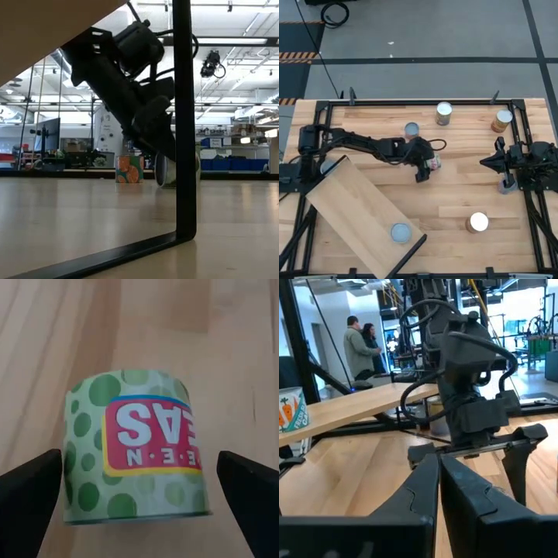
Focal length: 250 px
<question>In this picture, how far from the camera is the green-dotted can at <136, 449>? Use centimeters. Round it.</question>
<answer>9 cm</answer>
